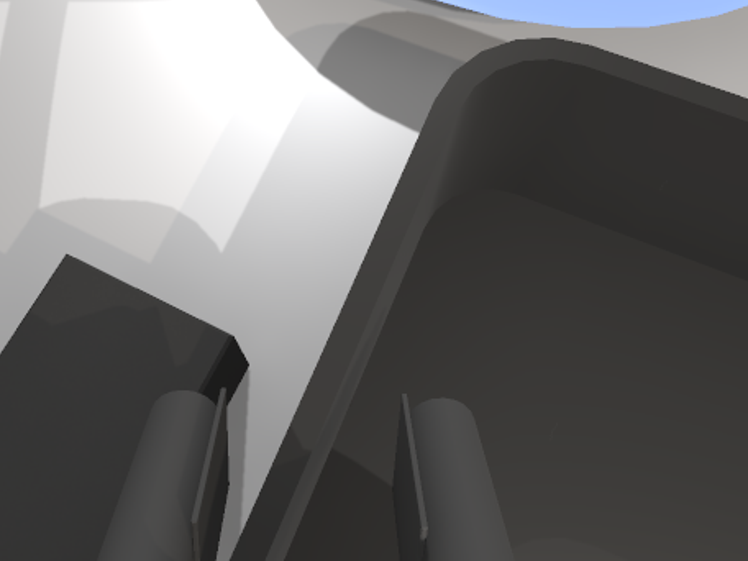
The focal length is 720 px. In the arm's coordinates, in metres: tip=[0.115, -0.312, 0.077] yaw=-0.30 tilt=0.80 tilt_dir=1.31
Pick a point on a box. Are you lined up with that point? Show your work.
Box: pixel (58, 425)
Going straight down, the gripper lands at: (319, 464)
Gap right in the image ≈ -0.052 m
Gap up in the image ≈ 0.004 m
Image right, in the arm's axes = (cos(yaw), sin(yaw)) = (cos(-0.30), sin(-0.30)) = (0.955, -0.296)
Image up, in the arm's axes = (-sin(yaw), cos(yaw)) = (0.296, 0.955)
Move = gap right × image right + gap up × image up = -0.052 × (0.955, -0.296) + 0.004 × (0.296, 0.955) = (-0.048, 0.019) m
Goal = tip + move = (0.115, -0.312) + (-0.048, 0.019) = (0.067, -0.293) m
Distance to move = √((-0.048)² + 0.019²) = 0.052 m
Lined up (within 0.02 m)? 0.052 ≥ 0.02, so no
